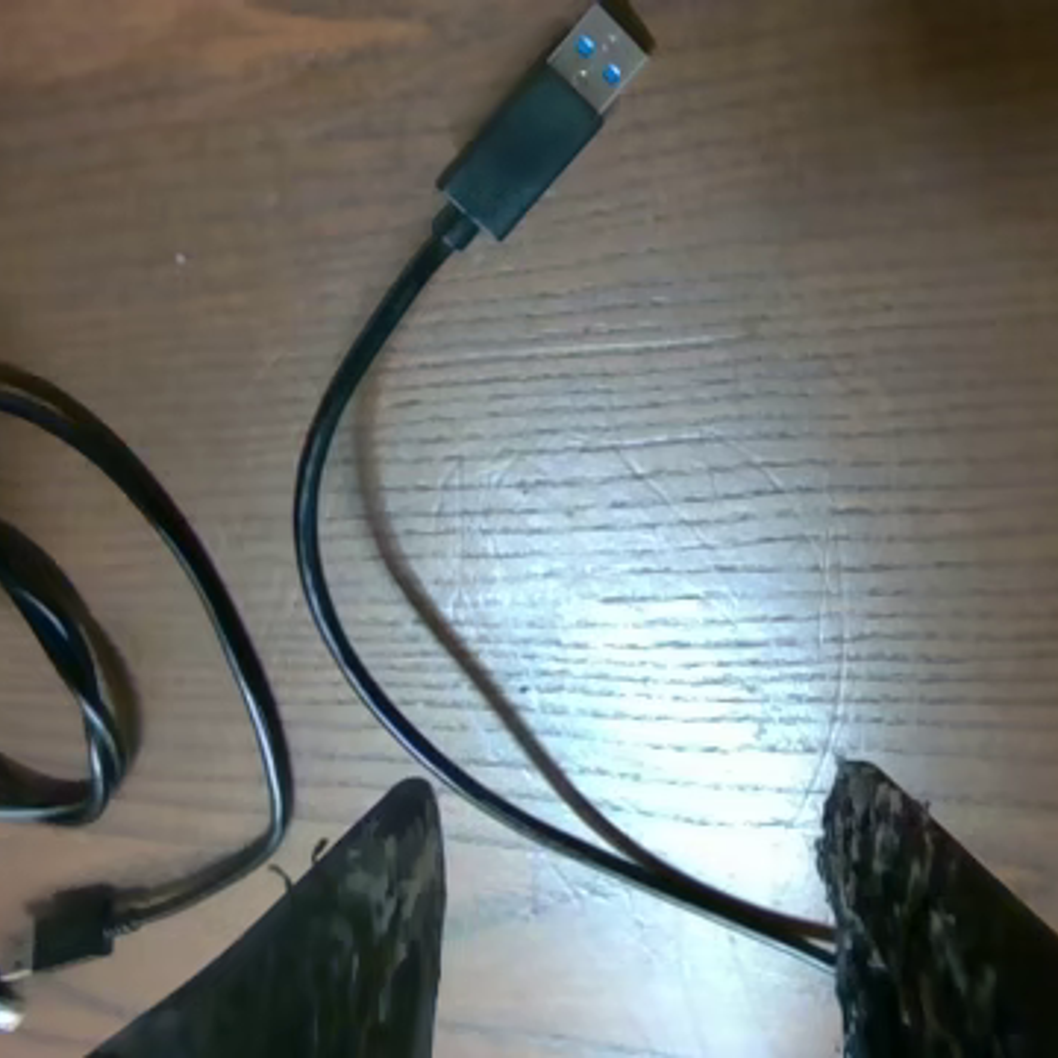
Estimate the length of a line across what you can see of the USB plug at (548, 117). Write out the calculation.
Physical size ≈ 1.4 cm
Edges: (516, 90), (581, 146)
Apparent size = √((581 - 516)² + (146 - 90)²) = 86 px
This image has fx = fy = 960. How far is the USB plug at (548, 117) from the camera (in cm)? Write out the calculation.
Depth = focal length × physical size / apparent size = 960 × 1.4 / 86 = 15.6 cm
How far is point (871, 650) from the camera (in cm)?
19.2
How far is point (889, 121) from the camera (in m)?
0.157
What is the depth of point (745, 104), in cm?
15.9
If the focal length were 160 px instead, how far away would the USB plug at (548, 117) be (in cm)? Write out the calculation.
Depth = focal length × physical size / apparent size = 160 × 1.4 / 86 = 2.6 cm
